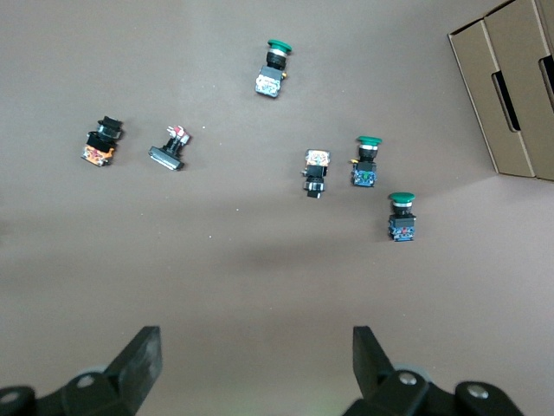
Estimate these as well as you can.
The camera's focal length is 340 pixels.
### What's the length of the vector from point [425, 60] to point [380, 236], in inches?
11.4 inches.

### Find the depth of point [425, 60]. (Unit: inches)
20.5 inches.

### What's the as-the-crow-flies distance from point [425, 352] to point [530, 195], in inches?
13.2 inches.

